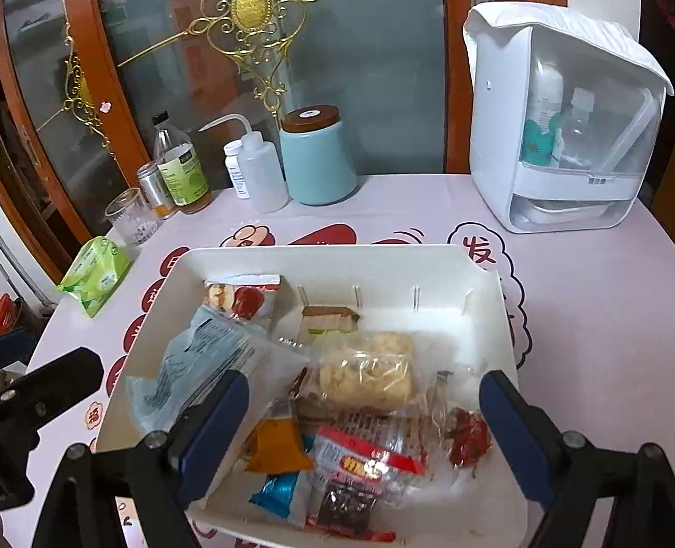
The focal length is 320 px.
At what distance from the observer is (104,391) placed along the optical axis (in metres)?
0.306

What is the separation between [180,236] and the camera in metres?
0.498

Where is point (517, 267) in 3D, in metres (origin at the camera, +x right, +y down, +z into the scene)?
(0.215, -0.009, 0.339)

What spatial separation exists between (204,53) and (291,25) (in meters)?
0.160

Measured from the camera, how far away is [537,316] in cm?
29.0

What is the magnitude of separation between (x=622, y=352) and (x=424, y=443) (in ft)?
0.835

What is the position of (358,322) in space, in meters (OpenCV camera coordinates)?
(0.021, 0.049, 0.320)

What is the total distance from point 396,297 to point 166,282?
234 mm

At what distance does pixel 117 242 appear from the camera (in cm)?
53.3

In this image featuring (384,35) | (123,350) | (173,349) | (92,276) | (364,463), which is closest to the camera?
(364,463)

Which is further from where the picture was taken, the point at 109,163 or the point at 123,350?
the point at 109,163

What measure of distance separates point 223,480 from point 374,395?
164 mm

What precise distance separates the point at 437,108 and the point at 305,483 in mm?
539

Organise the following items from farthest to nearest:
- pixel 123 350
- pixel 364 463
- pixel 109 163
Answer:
pixel 109 163 > pixel 123 350 > pixel 364 463

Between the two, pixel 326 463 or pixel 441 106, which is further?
pixel 441 106

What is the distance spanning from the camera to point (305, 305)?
1.120ft

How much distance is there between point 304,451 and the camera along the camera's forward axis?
0.214m

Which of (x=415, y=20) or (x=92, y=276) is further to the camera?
(x=92, y=276)

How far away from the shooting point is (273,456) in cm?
20.4

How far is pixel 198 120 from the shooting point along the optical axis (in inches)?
20.11

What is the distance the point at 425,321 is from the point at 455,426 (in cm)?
13.3

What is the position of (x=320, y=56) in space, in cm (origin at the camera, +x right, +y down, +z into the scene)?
(-3.4, -34.3, 41.6)

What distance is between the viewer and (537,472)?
0.197 ft
